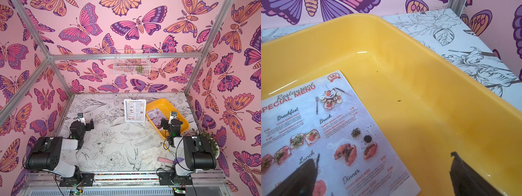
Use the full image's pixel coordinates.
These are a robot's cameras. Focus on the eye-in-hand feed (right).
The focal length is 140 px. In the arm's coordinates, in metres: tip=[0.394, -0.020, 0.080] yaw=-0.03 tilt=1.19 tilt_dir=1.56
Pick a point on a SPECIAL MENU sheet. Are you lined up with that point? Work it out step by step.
SPECIAL MENU sheet: pixel (326, 137)
Going straight down, the gripper lands at: (385, 184)
Gap right in the picture ≈ -0.075 m
Gap up in the picture ≈ 0.046 m
Picture right, in the arm's axes = (cos(yaw), sin(yaw)) = (cos(-0.03), sin(-0.03)) = (1.000, -0.030)
Picture up, in the arm's axes = (-sin(yaw), cos(yaw)) = (0.030, 1.000)
Move = gap right * picture right + gap up * picture up = -0.075 * (1.000, -0.030) + 0.046 * (0.030, 1.000) = (-0.074, 0.048) m
Goal = tip + move = (0.394, -0.020) + (-0.074, 0.048) = (0.320, 0.028) m
Length of the move = sqrt((-0.074)^2 + 0.048^2) = 0.088 m
Lined up (within 0.02 m)? 0.088 >= 0.02, so no
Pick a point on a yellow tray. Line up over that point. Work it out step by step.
Yellow tray: pixel (401, 62)
Going straight down, the gripper lands at: (385, 184)
Gap right in the picture ≈ 0.028 m
Gap up in the picture ≈ 0.150 m
Picture right, in the arm's axes = (cos(yaw), sin(yaw)) = (cos(-0.03), sin(-0.03)) = (1.000, -0.030)
Picture up, in the arm's axes = (-sin(yaw), cos(yaw)) = (0.030, 1.000)
Move = gap right * picture right + gap up * picture up = 0.028 * (1.000, -0.030) + 0.150 * (0.030, 1.000) = (0.033, 0.149) m
Goal = tip + move = (0.394, -0.020) + (0.033, 0.149) = (0.427, 0.129) m
Length of the move = sqrt(0.033^2 + 0.149^2) = 0.153 m
Lined up before the move (within 0.02 m)? 0.153 >= 0.02, so no
